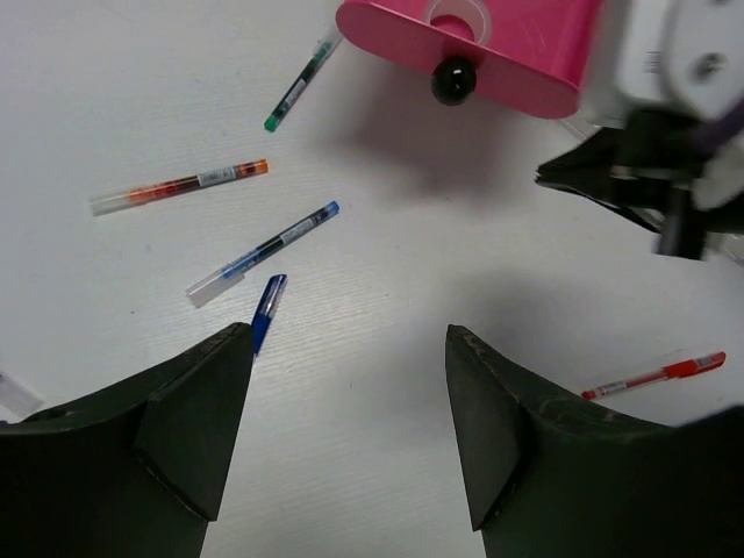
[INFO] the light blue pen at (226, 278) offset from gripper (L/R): Left: 0.10 m.
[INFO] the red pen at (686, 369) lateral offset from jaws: Right: 0.29 m.
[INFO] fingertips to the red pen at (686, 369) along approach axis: 0.12 m.
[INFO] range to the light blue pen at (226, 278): 0.36 m.
